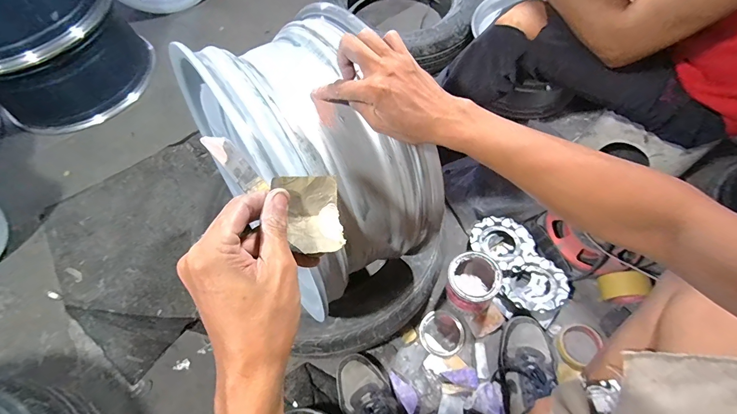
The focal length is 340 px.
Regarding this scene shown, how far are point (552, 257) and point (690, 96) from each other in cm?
38.8

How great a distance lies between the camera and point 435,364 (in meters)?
0.729

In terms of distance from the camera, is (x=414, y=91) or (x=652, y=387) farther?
(x=652, y=387)

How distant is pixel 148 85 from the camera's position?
120.2 cm

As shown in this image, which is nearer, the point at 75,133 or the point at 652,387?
the point at 652,387

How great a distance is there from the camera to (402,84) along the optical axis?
35.8 cm

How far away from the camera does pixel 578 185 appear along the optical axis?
33.0 cm

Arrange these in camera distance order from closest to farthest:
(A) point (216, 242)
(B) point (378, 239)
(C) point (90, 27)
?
(A) point (216, 242), (B) point (378, 239), (C) point (90, 27)

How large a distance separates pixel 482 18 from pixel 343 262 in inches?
34.33

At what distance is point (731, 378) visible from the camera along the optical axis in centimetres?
37.6

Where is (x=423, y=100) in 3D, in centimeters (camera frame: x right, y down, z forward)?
(5.8, -11.2, 36.2)

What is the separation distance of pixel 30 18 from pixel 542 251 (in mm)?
1453

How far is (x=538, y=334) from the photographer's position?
2.321 feet

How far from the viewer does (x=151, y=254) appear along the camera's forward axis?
859mm

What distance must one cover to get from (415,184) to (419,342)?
0.433 m

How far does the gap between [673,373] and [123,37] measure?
1.623 meters

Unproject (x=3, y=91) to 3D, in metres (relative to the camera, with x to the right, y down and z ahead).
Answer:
(-1.106, -0.350, 1.038)

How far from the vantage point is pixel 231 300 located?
210mm

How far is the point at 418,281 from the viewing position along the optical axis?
649 millimetres

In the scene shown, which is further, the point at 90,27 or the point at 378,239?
the point at 90,27

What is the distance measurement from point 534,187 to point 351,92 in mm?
218

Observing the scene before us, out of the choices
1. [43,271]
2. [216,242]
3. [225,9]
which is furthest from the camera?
[225,9]

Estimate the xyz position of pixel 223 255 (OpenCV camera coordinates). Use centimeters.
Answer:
(-9.3, 3.1, 21.8)
